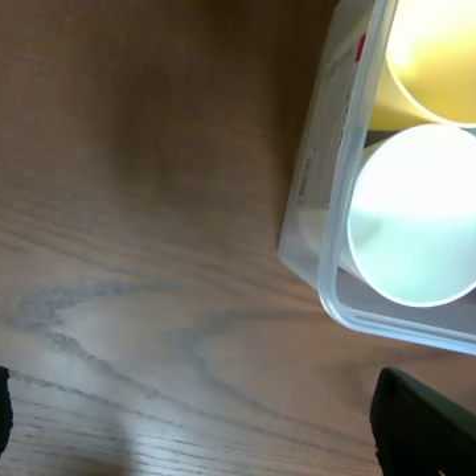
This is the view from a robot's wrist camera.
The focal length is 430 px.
left/right shift for the yellow cup at pixel (471, 52) ... 14.4 centimetres to the right
left/right shift for the white cup at pixel (430, 204) ... 10.8 centimetres to the right
the yellow cup at pixel (471, 52) offset from the gripper tips along pointing direction ... 16.5 centimetres
end effector to the white cup at pixel (430, 204) axial ... 10.6 centimetres
